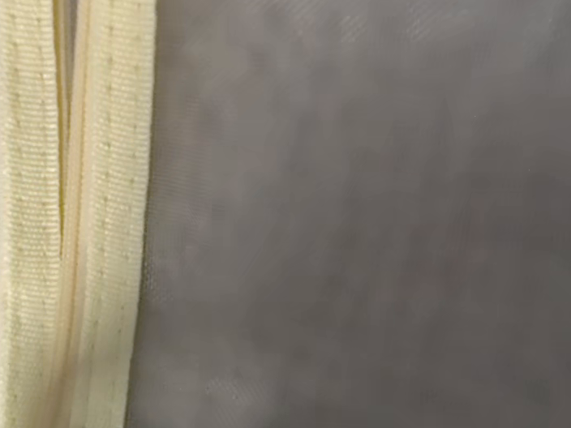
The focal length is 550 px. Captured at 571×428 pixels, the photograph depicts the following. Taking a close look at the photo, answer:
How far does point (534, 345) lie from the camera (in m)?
0.103

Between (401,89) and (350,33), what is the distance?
0.012m

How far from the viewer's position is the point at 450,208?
0.330 feet

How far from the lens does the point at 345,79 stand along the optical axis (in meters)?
0.099

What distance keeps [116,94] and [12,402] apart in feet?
0.189

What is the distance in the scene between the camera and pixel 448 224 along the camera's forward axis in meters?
0.101

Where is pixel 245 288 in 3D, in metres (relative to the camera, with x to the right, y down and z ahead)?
(-0.008, 0.012, 0.102)

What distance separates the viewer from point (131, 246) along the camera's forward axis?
93 mm

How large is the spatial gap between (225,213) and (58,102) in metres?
0.036

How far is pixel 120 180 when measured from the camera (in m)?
0.089

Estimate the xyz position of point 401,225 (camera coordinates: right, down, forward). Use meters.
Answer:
(0.018, 0.001, 0.101)

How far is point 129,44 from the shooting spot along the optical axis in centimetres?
8.5

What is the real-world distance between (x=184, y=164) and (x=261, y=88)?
1.9cm

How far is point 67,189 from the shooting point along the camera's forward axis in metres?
0.093

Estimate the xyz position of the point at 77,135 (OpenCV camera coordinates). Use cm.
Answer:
(-3.5, -1.2, 8.7)

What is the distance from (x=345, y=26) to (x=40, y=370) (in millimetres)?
78

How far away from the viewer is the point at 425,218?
101mm
